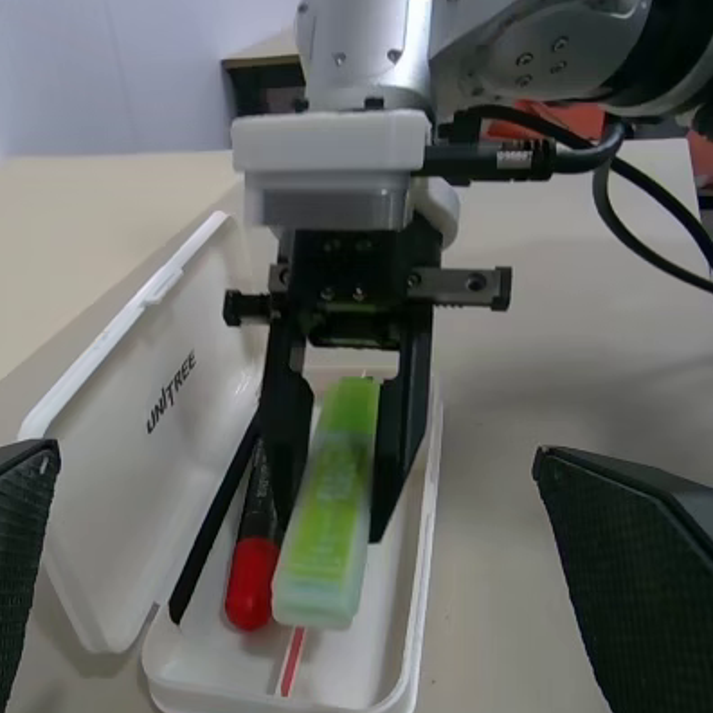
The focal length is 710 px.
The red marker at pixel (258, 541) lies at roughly 0.25 meters from the camera.
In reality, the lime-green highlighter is 0.02 meters wide.
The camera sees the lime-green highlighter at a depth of 0.20 meters.
